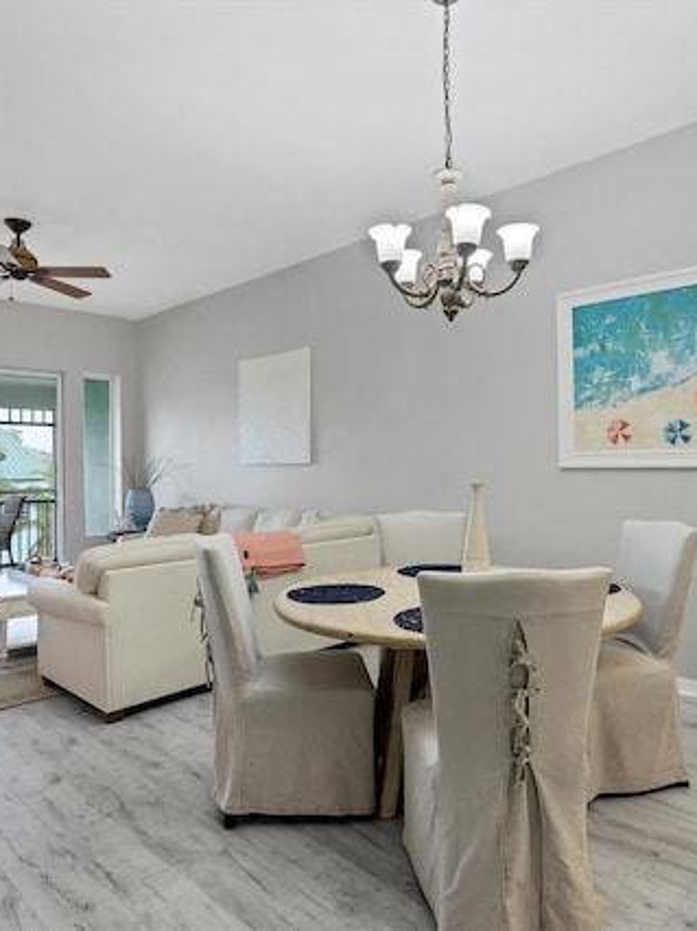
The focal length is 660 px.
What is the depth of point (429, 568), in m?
3.008
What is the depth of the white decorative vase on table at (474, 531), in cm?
258.0
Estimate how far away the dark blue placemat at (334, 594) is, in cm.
243.0
